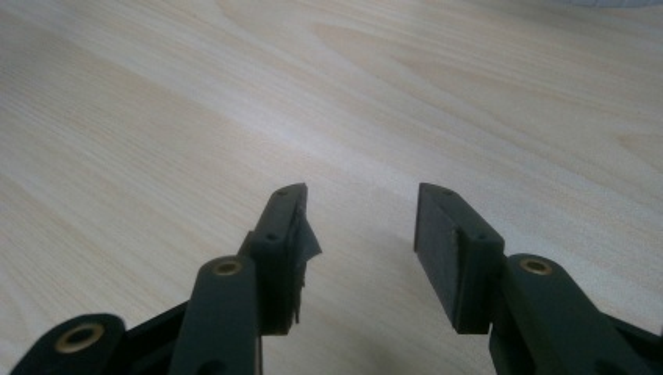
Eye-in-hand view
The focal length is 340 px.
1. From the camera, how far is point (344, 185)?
About 14.6 centimeters from the camera.
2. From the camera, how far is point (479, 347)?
About 11.9 centimeters from the camera.
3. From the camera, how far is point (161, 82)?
About 18.1 centimeters from the camera.
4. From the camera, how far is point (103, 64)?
About 19.1 centimeters from the camera.
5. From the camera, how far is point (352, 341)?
About 12.7 centimeters from the camera.
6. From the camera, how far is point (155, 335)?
About 6.3 centimeters from the camera.
